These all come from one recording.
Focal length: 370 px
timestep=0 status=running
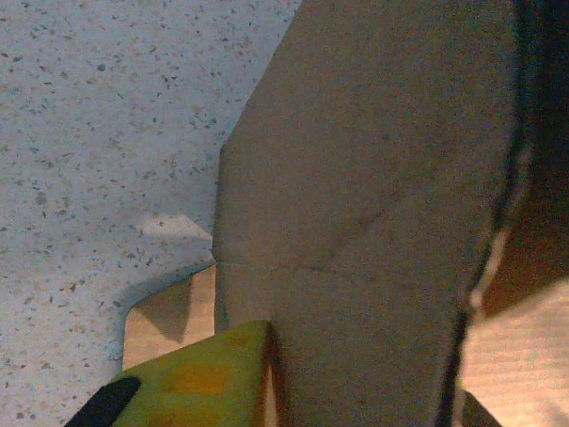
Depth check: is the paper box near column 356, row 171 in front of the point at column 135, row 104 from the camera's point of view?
yes
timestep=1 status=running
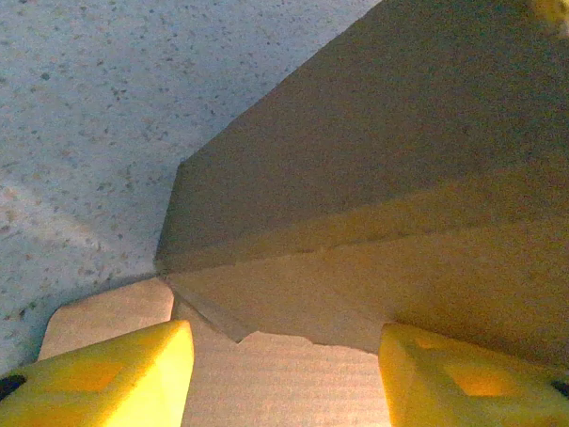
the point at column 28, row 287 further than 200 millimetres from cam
no
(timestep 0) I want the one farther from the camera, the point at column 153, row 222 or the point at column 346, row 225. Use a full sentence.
Of the point at column 153, row 222 and the point at column 346, row 225, the one sitting further away is the point at column 153, row 222.
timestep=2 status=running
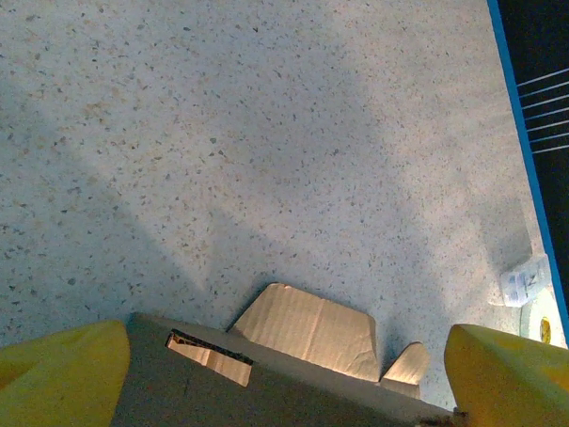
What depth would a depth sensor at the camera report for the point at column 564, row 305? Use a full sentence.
Seen from the camera, the point at column 564, row 305 lies at a depth of 619 millimetres.
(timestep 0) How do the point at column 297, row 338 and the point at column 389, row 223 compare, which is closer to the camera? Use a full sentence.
Weighing the point at column 297, row 338 against the point at column 389, row 223 for camera distance, the nearer is the point at column 389, row 223.
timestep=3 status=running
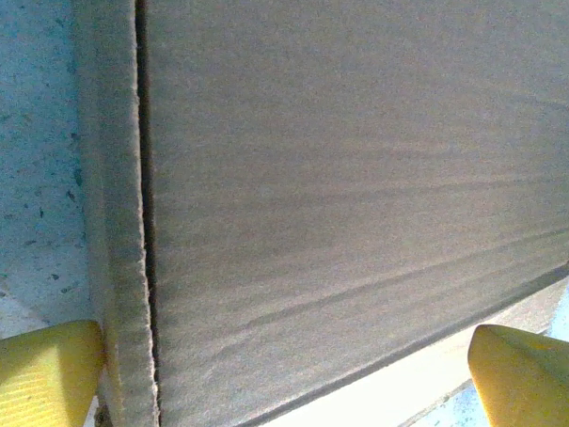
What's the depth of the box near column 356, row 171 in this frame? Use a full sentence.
The distance from the camera to the box near column 356, row 171 is 152 millimetres.
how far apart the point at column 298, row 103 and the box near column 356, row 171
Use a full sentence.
A straight line from the point at column 298, row 103 to the box near column 356, row 171 would be 38 millimetres long.
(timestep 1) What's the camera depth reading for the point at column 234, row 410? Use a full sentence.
The estimated depth of the point at column 234, row 410 from the camera is 170 millimetres.
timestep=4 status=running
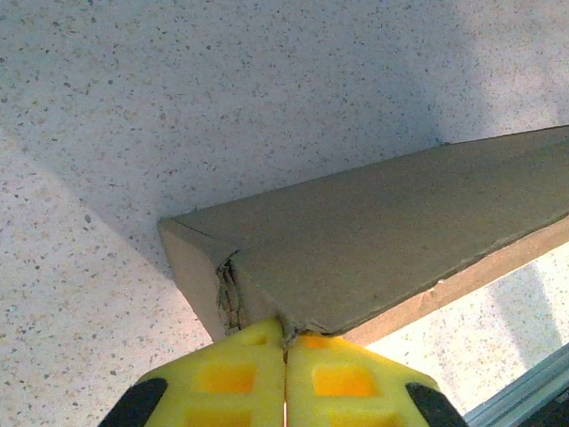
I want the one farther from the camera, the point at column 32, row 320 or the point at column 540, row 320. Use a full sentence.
Measured from the camera, the farther of the point at column 32, row 320 and the point at column 540, row 320 is the point at column 540, row 320.
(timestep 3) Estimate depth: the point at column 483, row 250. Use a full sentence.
The range from the camera to the point at column 483, row 250 is 201 millimetres.
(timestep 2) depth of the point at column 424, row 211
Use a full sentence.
Measured from the camera, the point at column 424, row 211 is 365 millimetres away.
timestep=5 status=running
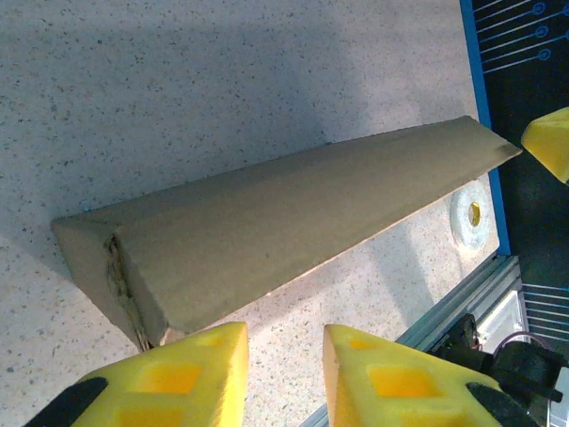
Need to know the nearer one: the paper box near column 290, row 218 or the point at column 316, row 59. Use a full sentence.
Of the paper box near column 290, row 218 and the point at column 316, row 59, the camera is closer to the paper box near column 290, row 218.
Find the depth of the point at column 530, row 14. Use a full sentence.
Along the camera's viewing axis, the point at column 530, row 14 is 600 millimetres out.
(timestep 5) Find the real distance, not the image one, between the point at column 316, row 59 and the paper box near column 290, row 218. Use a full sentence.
The straight-line distance between the point at column 316, row 59 and the paper box near column 290, row 218 is 315 millimetres.
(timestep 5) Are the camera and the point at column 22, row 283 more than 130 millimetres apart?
yes
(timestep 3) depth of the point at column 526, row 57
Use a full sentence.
The point at column 526, row 57 lies at roughly 199 millimetres from the camera.
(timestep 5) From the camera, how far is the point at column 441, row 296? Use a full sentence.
The image puts the point at column 441, row 296 at a depth of 564 millimetres.
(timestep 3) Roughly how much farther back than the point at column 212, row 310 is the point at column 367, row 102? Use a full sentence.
Measured from the camera, the point at column 367, row 102 sits behind the point at column 212, row 310 by 27 millimetres.
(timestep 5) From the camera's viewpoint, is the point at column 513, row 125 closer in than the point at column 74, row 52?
no
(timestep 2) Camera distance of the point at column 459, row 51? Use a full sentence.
The point at column 459, row 51 has a depth from the camera of 447 millimetres.
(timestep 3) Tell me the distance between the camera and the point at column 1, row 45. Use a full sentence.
From the look of it, the point at column 1, row 45 is 100 millimetres from the camera.
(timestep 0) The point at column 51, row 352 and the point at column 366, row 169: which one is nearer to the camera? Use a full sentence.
Out of the point at column 51, row 352 and the point at column 366, row 169, closest to the camera is the point at column 366, row 169.
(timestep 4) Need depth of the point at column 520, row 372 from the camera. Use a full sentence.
The range from the camera to the point at column 520, row 372 is 426 millimetres.
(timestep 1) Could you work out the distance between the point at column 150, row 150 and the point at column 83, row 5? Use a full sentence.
The segment joining the point at column 150, row 150 and the point at column 83, row 5 has a length of 73 millimetres.
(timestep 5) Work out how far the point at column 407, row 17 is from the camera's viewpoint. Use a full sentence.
The point at column 407, row 17 is at a depth of 517 millimetres.
